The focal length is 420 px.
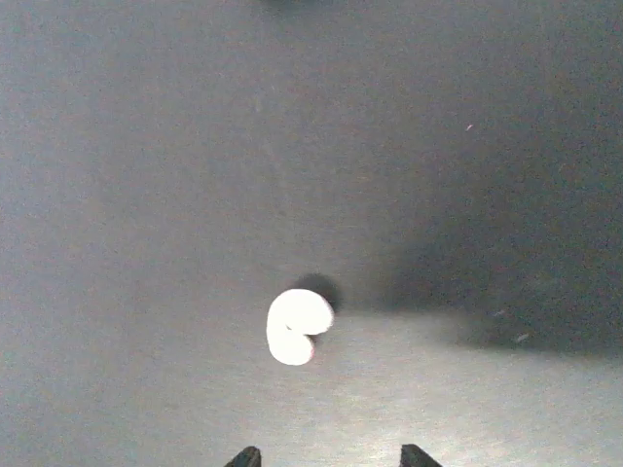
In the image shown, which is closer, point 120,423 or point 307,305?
point 307,305

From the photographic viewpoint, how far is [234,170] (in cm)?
18.5

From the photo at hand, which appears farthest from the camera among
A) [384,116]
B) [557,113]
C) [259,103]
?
[259,103]

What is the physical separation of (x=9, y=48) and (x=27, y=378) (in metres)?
0.20

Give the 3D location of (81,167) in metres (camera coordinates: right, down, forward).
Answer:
(-0.122, -0.035, 0.225)

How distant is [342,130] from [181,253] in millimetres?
93

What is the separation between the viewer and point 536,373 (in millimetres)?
135

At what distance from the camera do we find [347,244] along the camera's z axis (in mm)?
163

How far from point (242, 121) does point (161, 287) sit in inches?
3.42

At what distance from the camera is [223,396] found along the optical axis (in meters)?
0.18

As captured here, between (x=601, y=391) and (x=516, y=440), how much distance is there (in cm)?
3.1

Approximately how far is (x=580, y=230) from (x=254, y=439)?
0.15 m

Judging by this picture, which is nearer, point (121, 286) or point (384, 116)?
point (384, 116)

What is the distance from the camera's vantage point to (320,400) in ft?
0.55

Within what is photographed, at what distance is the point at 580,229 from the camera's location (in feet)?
0.43

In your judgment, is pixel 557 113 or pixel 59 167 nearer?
pixel 557 113

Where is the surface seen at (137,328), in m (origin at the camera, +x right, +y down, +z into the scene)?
(-0.085, 0.046, 0.207)

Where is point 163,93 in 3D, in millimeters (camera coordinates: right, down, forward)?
(-71, -67, 203)

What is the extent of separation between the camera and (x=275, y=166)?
0.579 feet

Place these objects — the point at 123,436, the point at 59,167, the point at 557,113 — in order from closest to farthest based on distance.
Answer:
the point at 557,113, the point at 123,436, the point at 59,167

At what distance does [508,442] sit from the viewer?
0.454 ft

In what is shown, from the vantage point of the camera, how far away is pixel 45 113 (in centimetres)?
23.8
